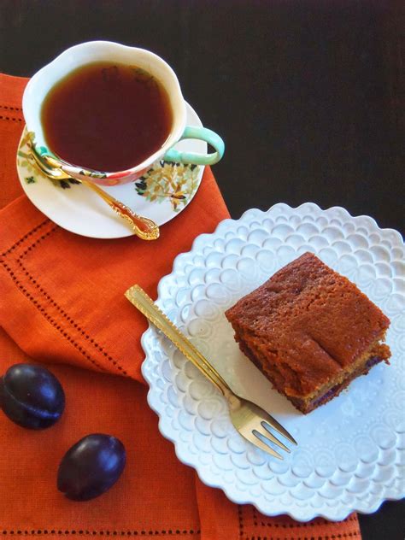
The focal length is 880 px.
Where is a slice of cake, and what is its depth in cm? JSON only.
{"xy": [309, 331], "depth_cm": 53.5}
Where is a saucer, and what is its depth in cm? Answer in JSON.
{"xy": [137, 194], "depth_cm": 57.4}
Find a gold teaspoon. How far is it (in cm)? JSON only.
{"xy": [115, 205], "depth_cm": 56.3}
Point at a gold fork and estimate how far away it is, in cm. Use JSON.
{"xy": [236, 403], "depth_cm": 53.9}
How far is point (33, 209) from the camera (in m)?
0.578
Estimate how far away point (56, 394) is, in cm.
52.9
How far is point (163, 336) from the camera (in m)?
0.556
